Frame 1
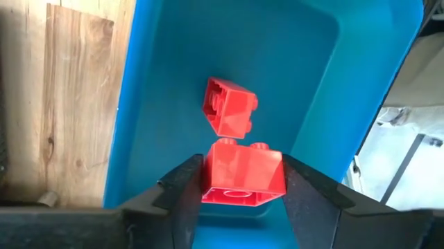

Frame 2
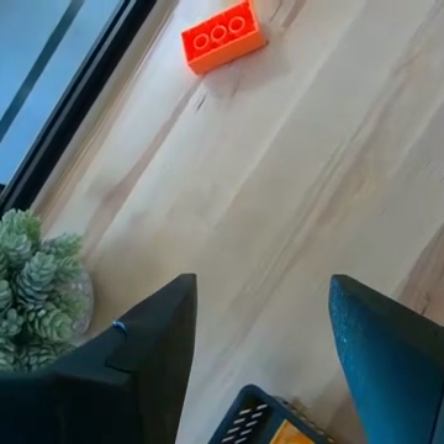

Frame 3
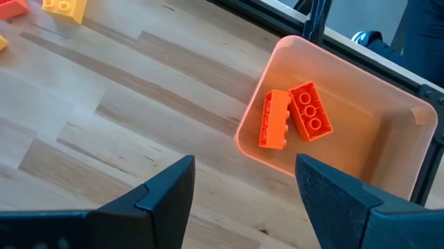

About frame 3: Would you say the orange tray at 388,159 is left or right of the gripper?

Right

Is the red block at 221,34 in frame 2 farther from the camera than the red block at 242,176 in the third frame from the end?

Yes

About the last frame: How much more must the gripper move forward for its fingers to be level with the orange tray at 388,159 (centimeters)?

14.2 centimeters

